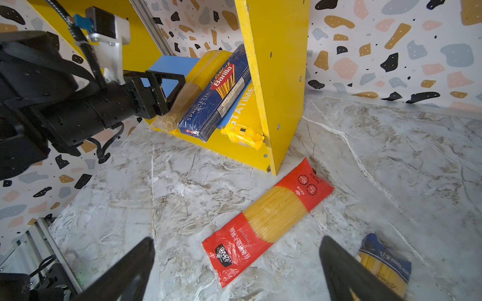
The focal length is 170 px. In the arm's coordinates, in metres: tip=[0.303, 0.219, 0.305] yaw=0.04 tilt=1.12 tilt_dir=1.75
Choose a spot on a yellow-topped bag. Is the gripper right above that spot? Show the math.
Yellow-topped bag: pixel (243, 130)
Where the gripper would land: (279, 269)
Gap right in the image ≈ -0.017 m
Gap up in the image ≈ 0.180 m
Image right, in the arm's axes = (cos(yaw), sin(yaw)) = (cos(0.04), sin(0.04)) = (0.999, 0.040)
Image up, in the arm's axes = (-sin(yaw), cos(yaw)) = (-0.040, 0.999)
Move = gap right × image right + gap up × image up = -0.017 × (0.999, 0.040) + 0.180 × (-0.040, 0.999) = (-0.024, 0.179) m
Goal = tip + move = (0.303, 0.219) + (-0.024, 0.179) = (0.279, 0.398) m
Length of the move = √((-0.024)² + 0.179²) = 0.181 m
Lined up (within 0.02 m)? 0.181 ≥ 0.02, so no
